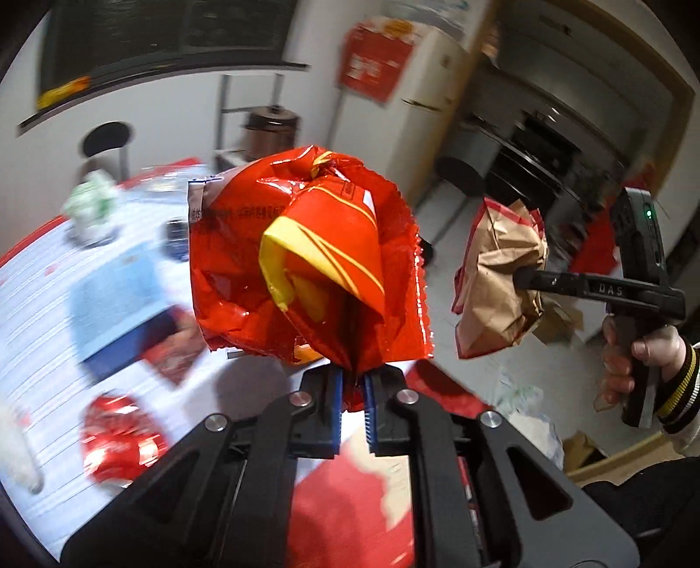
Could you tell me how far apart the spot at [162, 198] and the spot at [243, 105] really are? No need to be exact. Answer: 111 centimetres.
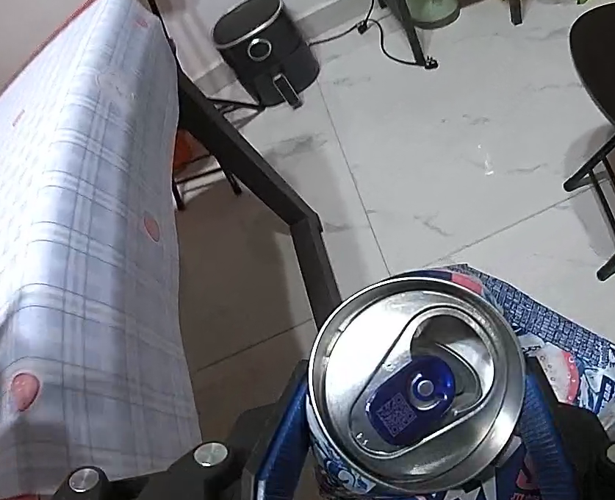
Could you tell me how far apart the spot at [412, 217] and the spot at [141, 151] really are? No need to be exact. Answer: 70 centimetres.
